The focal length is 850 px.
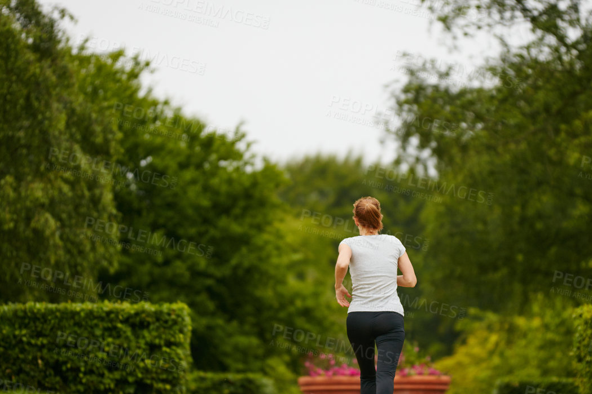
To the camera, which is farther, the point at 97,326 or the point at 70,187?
the point at 70,187

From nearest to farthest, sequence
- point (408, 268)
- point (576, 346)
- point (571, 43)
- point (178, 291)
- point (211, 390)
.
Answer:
point (408, 268) < point (576, 346) < point (211, 390) < point (571, 43) < point (178, 291)

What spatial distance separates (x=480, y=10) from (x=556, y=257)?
6.63 metres

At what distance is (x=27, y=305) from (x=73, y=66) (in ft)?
20.7

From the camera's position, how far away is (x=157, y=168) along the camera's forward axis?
27.7 meters

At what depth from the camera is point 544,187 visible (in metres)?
20.9

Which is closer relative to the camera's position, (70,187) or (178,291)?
(70,187)

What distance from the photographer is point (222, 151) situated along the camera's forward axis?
29.4 meters

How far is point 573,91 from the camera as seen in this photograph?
20.2 metres

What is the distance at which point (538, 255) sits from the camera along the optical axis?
865 inches

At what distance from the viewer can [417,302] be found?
28720 millimetres

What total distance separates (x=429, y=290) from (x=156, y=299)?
8159 mm

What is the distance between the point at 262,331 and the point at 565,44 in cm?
1415

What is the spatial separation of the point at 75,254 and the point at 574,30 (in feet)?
41.4

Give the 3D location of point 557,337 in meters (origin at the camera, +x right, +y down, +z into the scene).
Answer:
(9.14, 4.92, 28.92)

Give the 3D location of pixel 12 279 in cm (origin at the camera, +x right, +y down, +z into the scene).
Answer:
(-512, 150, 1581)

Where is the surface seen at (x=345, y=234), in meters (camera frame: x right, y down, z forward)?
(2.41, 1.82, 41.47)

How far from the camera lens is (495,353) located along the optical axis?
114 ft

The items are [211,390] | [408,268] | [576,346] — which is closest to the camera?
[408,268]

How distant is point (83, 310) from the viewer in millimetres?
13041

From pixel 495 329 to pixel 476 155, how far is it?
8.81m

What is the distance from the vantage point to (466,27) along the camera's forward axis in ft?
68.5

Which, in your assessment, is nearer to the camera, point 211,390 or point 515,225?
point 211,390
